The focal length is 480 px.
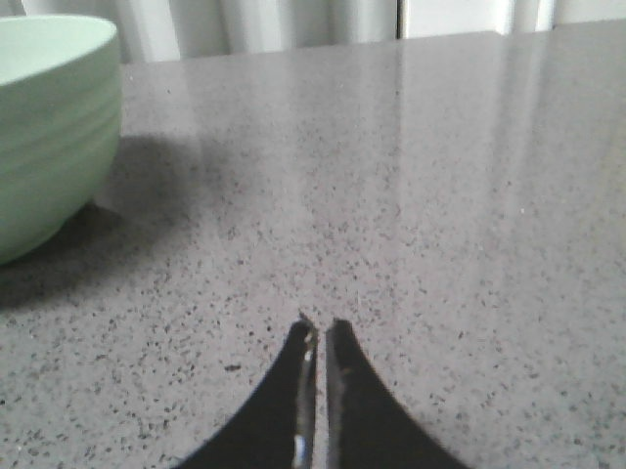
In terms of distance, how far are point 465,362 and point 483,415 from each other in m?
0.022

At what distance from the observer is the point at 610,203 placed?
261 mm

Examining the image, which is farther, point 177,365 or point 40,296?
point 40,296

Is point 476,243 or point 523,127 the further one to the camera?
point 523,127

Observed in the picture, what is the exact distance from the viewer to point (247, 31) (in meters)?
0.604

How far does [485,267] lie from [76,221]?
0.744 ft

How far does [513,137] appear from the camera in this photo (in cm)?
34.1

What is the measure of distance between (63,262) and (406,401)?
0.185 metres

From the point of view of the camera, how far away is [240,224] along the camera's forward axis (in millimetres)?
268

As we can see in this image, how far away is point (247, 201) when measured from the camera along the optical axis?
289 millimetres

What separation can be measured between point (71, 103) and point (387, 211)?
164 millimetres

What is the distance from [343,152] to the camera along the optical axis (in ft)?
1.108

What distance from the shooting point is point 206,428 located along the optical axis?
0.531 feet

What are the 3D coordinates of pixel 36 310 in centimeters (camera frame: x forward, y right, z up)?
(21.7, -12.6, -3.9)

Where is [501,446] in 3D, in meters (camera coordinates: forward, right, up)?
(0.150, 0.057, -0.069)

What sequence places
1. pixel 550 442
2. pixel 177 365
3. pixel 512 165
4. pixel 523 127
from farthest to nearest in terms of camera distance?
pixel 523 127 > pixel 512 165 > pixel 177 365 > pixel 550 442

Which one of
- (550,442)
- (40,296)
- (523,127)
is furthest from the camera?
(523,127)

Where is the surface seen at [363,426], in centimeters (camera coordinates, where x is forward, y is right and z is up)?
(7.3, 0.7, -3.0)

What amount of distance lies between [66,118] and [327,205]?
139mm

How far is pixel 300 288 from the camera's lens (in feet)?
0.717

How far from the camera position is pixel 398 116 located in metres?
0.390

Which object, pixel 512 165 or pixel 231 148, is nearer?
pixel 512 165

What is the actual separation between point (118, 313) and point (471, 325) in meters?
0.151
